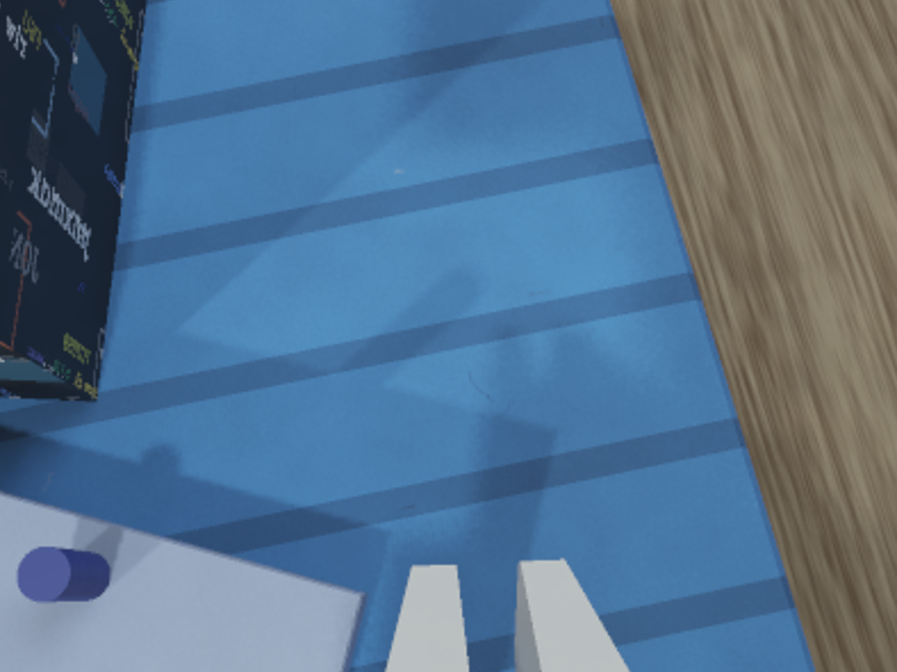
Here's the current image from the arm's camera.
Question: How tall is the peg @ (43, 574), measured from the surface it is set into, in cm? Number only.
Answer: 2.5

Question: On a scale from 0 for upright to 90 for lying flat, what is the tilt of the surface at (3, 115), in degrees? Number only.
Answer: 0

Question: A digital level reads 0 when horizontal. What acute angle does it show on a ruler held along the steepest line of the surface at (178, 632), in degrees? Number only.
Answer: 0

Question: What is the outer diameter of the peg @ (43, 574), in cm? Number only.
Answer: 0.9

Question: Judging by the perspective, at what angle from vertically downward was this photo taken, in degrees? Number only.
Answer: 14

